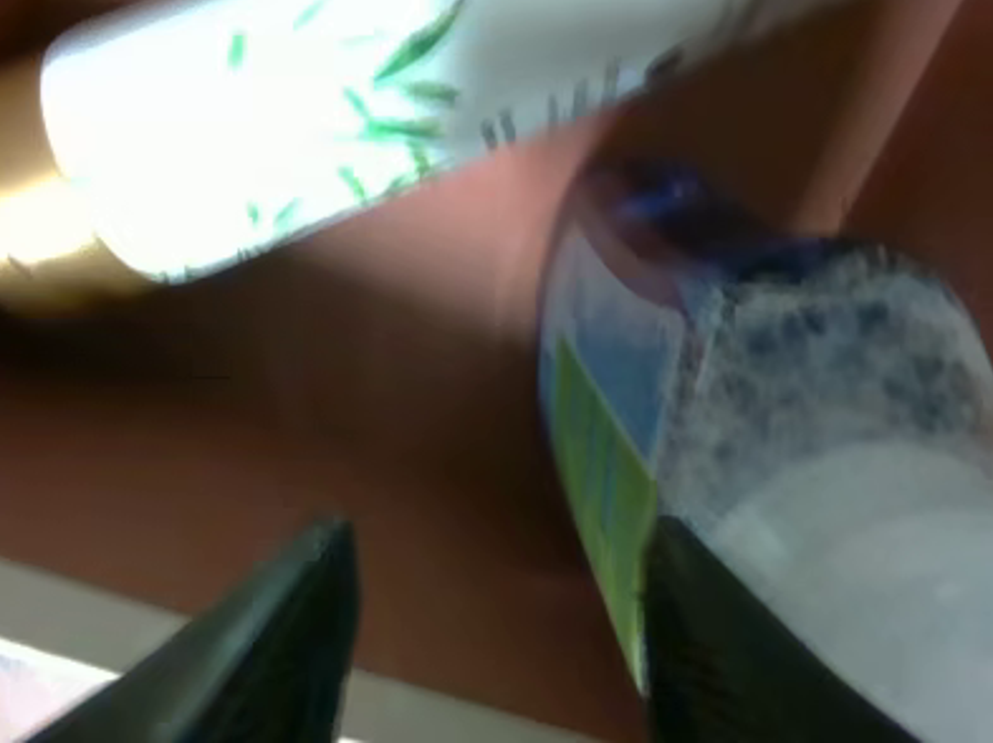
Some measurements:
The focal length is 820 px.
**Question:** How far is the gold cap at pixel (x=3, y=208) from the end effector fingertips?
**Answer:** From the fingertips, the distance to the gold cap at pixel (x=3, y=208) comes to 103 mm.

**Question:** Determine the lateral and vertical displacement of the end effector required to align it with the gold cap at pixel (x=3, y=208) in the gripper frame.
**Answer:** The sideways and vertical offset from the gripper's axis to the gold cap at pixel (x=3, y=208) is 81 mm to the left and 26 mm up.

